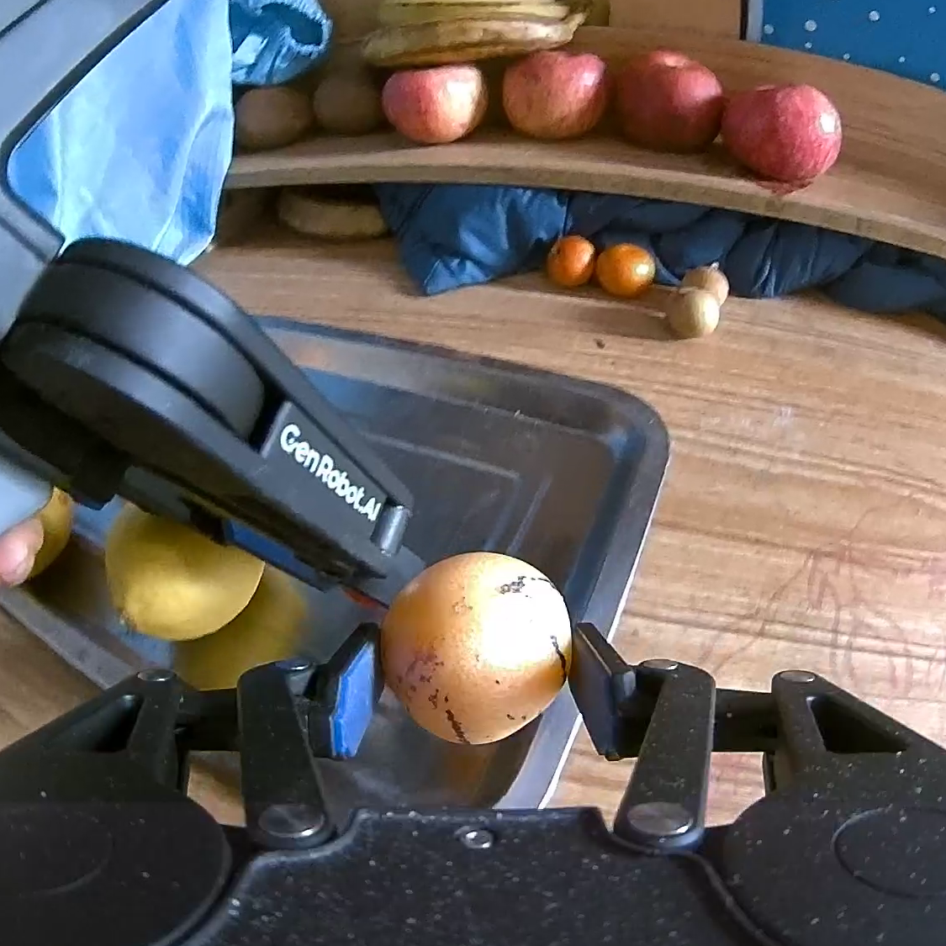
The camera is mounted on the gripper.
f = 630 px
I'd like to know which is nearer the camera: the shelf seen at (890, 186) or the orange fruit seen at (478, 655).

orange fruit

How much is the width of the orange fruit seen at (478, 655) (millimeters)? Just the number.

41

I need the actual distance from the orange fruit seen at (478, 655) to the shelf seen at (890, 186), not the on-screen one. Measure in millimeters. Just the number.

374

